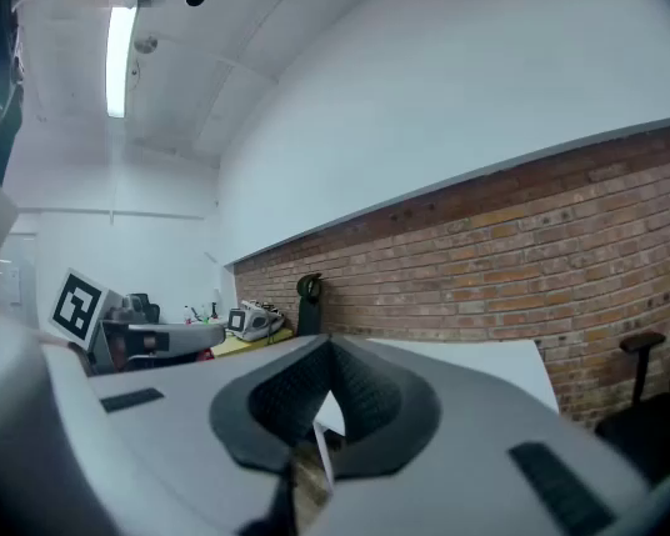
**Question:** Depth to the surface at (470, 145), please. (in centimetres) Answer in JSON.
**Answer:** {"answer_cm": 51.8}

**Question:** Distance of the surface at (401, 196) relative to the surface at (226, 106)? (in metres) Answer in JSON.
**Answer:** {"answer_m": 2.209}

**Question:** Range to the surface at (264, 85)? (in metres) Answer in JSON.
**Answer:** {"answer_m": 1.331}

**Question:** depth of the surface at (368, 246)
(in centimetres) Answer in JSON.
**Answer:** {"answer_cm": 101.7}

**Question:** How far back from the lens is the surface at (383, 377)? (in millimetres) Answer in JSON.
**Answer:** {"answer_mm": 77}

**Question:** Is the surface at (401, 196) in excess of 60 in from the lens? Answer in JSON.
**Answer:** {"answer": false}

